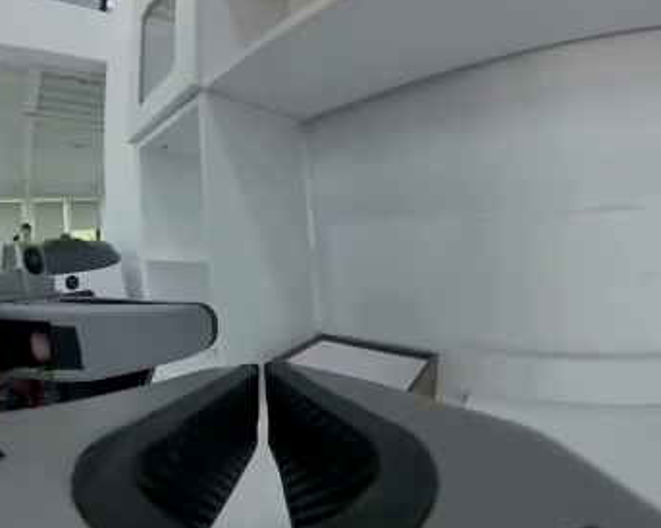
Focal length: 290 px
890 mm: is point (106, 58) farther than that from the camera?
yes
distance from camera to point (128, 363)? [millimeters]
108 mm
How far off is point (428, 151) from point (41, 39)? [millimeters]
2322 mm
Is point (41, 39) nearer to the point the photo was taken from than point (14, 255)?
no
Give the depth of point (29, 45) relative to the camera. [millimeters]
871 mm
